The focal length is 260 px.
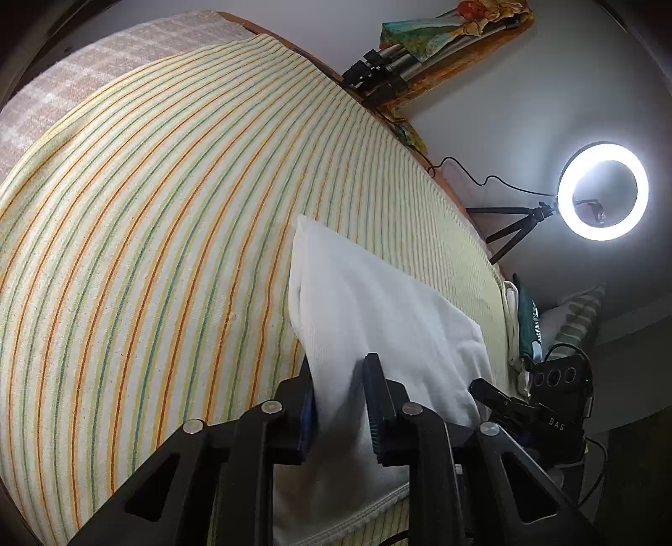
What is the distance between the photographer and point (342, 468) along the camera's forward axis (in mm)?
105

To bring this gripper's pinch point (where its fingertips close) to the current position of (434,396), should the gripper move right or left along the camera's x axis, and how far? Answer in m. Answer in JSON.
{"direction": "right", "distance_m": 0.067}

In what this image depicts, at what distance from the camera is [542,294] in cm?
75.0

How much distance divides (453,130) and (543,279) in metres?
0.640

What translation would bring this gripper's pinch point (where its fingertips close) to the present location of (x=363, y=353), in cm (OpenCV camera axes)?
(1.3, -0.2, 0.0)

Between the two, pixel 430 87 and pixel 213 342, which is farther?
pixel 430 87

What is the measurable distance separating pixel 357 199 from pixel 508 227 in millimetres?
519

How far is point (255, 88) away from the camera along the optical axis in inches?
6.31

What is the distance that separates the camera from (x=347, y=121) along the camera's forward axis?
0.240 m

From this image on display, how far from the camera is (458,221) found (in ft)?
1.319

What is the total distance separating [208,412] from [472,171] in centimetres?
56.3

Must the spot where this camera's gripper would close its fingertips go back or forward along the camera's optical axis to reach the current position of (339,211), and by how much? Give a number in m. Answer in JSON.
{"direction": "forward", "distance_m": 0.044}

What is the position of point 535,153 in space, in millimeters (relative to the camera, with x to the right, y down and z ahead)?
(393, -273, 346)

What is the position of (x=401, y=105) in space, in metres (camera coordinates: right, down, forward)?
(0.099, -0.287, 0.318)

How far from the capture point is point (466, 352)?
0.687ft

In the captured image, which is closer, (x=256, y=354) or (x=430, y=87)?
(x=256, y=354)

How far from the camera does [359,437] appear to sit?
0.372 feet

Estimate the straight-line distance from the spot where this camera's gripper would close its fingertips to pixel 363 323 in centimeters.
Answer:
2.5

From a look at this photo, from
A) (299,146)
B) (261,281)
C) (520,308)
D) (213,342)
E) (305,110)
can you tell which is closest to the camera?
(213,342)

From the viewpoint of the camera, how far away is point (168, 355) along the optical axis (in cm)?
8.0

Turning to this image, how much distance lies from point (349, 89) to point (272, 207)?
0.301 metres

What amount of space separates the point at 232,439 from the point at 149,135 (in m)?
0.150

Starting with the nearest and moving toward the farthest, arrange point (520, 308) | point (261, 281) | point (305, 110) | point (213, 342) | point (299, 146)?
1. point (213, 342)
2. point (261, 281)
3. point (299, 146)
4. point (305, 110)
5. point (520, 308)

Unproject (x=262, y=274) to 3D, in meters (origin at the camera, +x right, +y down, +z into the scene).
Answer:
(-0.037, -0.008, 0.121)

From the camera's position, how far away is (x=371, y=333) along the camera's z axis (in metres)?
0.143

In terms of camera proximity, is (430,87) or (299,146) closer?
(299,146)

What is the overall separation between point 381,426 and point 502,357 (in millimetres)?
424
